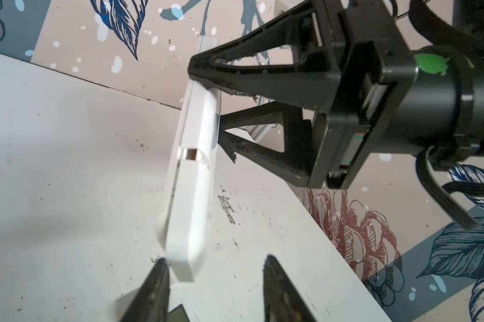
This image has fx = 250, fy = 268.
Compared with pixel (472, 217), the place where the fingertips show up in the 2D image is lower.
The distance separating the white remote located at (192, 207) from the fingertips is 2 cm.
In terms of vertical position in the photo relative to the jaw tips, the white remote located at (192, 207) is further up.
